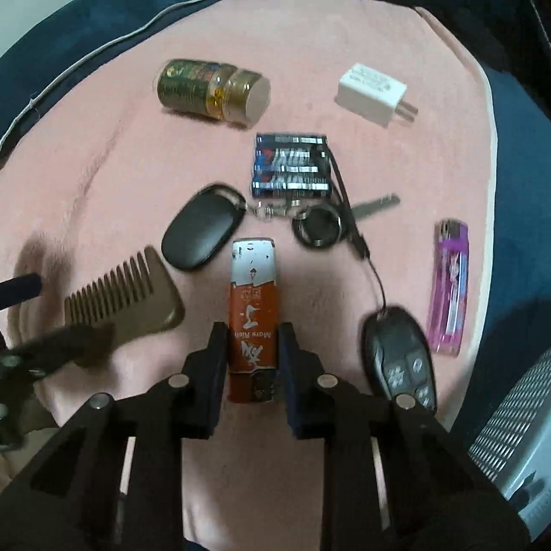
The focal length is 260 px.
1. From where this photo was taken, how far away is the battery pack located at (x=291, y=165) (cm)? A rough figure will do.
14 cm from the camera.
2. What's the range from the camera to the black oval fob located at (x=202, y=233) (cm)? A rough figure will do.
Approximately 14 cm.
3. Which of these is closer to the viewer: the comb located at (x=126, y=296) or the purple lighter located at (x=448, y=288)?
It looks like the purple lighter is nearer.
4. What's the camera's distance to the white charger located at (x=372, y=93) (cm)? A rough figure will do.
Roughly 14 cm.
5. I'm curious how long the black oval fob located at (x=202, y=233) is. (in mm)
I'd put the black oval fob located at (x=202, y=233) at 57 mm.
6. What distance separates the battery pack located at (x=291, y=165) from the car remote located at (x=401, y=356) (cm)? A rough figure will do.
The distance is about 12 cm.
